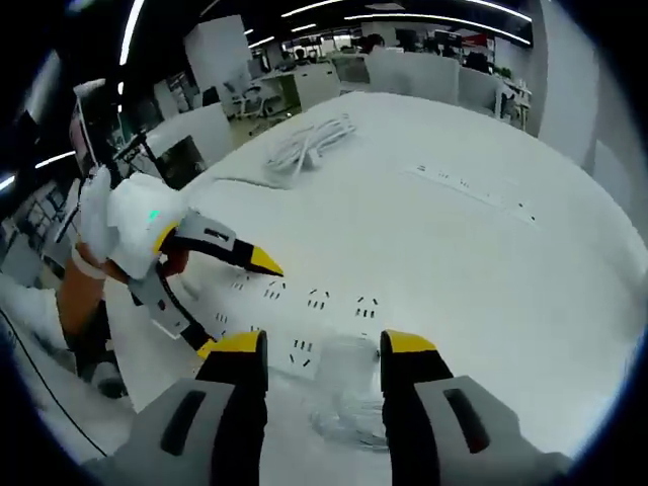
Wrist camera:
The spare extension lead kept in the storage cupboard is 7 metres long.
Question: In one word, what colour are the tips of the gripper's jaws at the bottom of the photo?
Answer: Yellow

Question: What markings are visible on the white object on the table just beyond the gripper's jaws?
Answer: It has repeated groups of small dark slots.

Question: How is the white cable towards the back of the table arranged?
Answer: Gathered in a loose bundle

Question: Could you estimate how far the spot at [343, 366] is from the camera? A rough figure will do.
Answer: 156 millimeters.

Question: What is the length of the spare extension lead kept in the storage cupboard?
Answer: The spare extension lead is 7 metres long.

